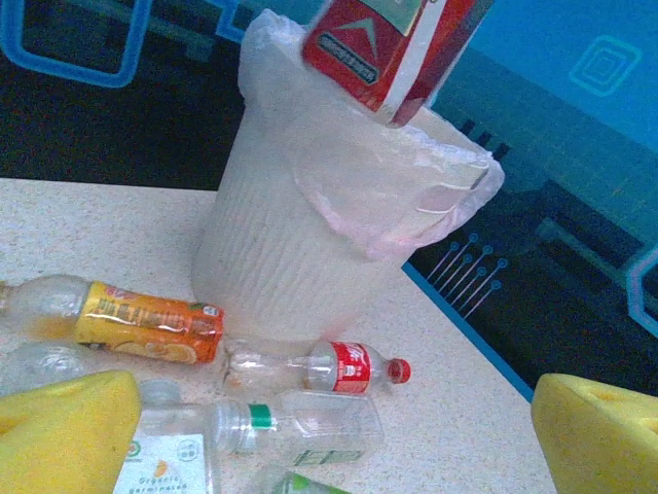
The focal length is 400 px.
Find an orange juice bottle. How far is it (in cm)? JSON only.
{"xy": [97, 314], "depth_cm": 34.1}
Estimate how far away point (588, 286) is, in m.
0.652
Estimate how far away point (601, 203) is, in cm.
63.4
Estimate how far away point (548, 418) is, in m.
0.087
